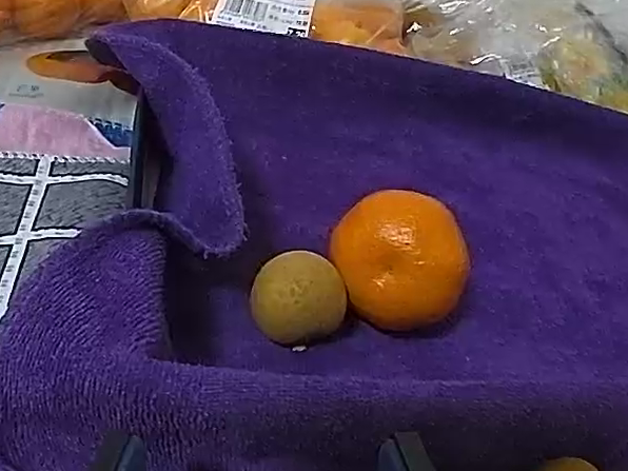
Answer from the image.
Operator: If we cropped this photo down to only its left half, would the part of the purple towel located at 590,215 still be in it?
Robot: no
Operator: Sorting the image centre and the purple towel located at 590,215 by x ascending, which comes first, the object or the centre?
Robot: the centre
